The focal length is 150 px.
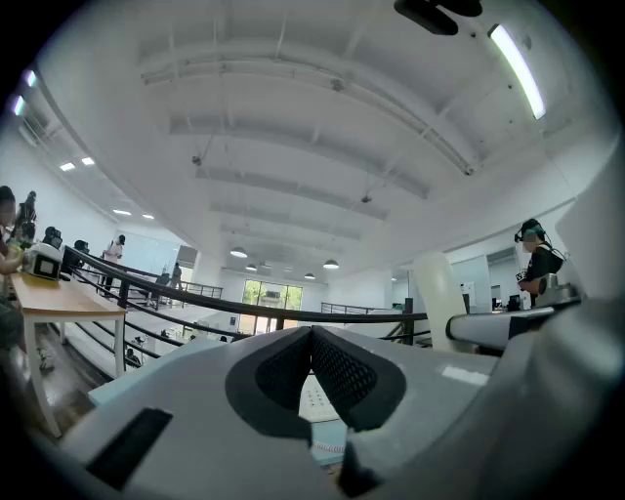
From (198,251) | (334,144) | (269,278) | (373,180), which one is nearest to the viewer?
(334,144)

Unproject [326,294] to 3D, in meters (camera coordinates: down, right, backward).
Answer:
(2.451, 0.753, -7.912)

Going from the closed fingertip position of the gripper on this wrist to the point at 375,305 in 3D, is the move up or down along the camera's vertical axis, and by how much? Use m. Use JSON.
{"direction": "down", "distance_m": 1.885}

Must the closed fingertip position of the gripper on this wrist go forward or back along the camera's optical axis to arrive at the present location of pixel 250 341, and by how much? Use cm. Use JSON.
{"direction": "back", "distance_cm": 2.5}

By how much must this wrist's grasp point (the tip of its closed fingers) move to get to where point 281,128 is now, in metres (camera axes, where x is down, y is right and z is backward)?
(-2.345, -0.595, -2.169)

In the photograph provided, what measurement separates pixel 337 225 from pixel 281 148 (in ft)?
10.719

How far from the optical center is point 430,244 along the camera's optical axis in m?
3.269

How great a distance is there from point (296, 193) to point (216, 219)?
12.328 feet

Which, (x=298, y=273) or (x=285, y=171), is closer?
(x=285, y=171)

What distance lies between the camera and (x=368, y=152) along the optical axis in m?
2.570

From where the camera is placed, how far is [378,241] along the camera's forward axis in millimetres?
5063

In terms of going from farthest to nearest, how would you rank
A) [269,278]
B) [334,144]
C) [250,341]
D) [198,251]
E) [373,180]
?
1. [269,278]
2. [198,251]
3. [373,180]
4. [334,144]
5. [250,341]

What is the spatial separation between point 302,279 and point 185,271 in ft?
17.864

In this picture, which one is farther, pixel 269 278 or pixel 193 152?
pixel 269 278

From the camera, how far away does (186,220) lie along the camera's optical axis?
3.789 m

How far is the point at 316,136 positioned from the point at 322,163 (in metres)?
0.721

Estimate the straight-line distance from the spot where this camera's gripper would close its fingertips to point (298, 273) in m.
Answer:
7.750

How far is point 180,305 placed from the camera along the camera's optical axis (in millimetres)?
4054

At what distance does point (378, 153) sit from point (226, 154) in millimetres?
3410

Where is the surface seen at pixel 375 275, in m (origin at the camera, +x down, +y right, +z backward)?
(0.947, 2.288, -5.121)

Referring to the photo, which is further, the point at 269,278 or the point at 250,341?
the point at 269,278

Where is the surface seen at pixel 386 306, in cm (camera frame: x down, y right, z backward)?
(186.2, 242.5, -442.5)

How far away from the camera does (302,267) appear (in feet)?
25.444

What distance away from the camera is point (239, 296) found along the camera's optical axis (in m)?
6.814

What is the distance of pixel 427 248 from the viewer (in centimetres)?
332.1

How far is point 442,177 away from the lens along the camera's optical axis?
2568 mm

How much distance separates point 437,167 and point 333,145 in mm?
2310
